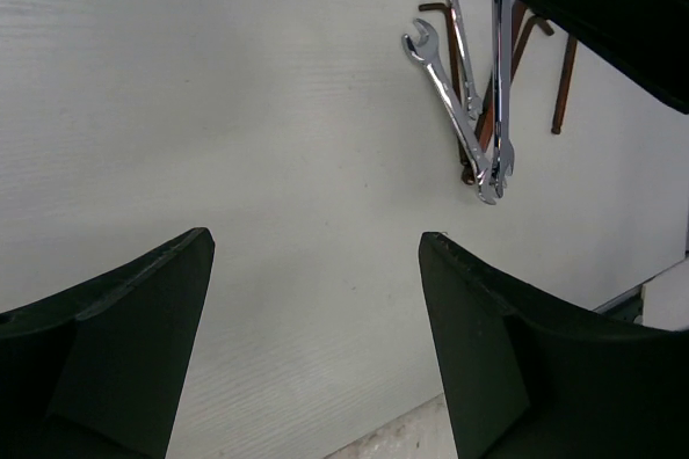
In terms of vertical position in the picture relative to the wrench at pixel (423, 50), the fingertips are further down.
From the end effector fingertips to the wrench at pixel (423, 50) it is 22.2 centimeters.
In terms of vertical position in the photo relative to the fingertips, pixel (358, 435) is further down.
